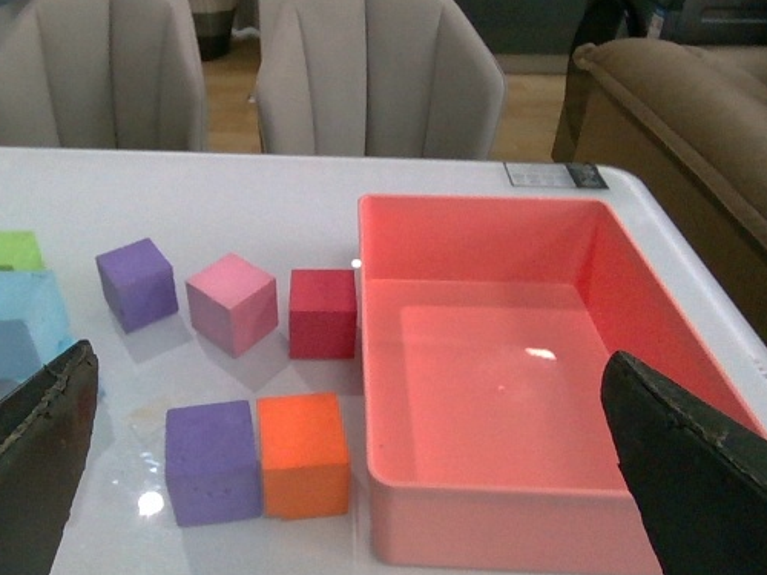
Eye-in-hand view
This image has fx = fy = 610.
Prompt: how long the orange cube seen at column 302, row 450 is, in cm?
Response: About 8.4 centimeters.

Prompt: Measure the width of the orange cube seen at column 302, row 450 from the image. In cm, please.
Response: About 5.8 centimeters.

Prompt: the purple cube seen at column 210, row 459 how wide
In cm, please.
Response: About 6.3 centimeters.

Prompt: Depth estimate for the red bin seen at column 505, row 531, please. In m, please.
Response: About 0.370 meters.

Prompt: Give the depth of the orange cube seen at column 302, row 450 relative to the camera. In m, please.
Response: About 0.410 meters.

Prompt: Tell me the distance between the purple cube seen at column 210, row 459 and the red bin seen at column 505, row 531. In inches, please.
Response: About 7.5 inches.

